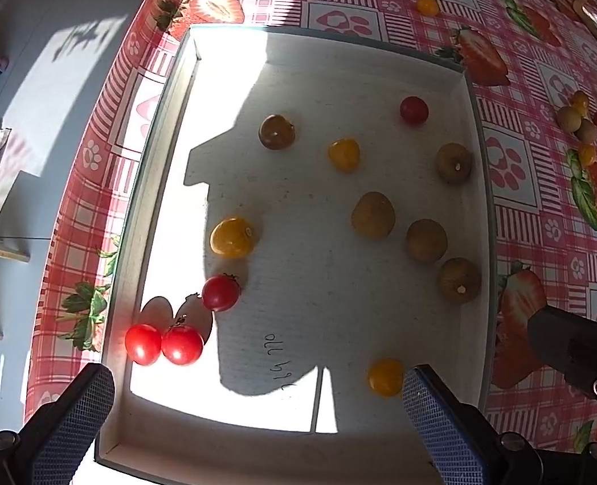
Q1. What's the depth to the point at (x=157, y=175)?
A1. Around 0.206 metres.

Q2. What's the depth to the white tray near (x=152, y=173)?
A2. Around 0.196 metres.

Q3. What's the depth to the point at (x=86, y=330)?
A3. Around 0.176 metres.

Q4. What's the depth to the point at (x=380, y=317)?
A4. Around 0.201 metres.

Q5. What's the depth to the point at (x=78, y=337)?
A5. Around 0.171 metres.

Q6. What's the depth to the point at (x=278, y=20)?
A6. Around 0.266 metres.

